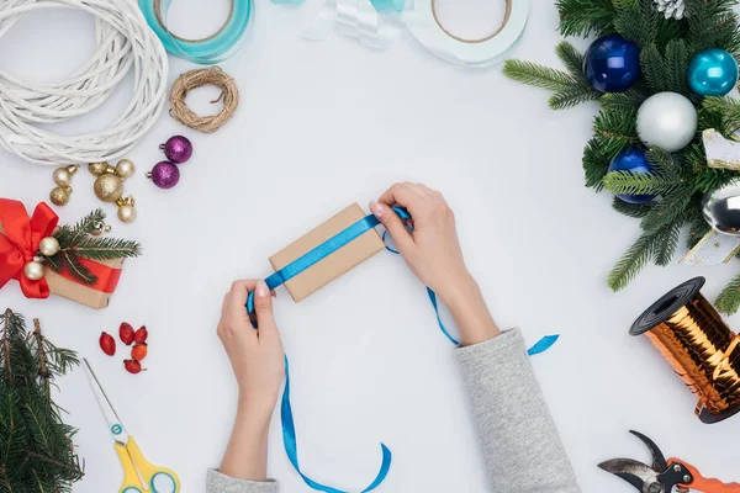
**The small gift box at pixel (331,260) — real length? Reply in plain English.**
Somewhere around 108 millimeters.

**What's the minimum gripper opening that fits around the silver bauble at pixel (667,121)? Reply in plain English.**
Somewhere near 57 millimeters.

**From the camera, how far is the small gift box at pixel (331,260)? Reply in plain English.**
Estimated at 1065 millimeters.

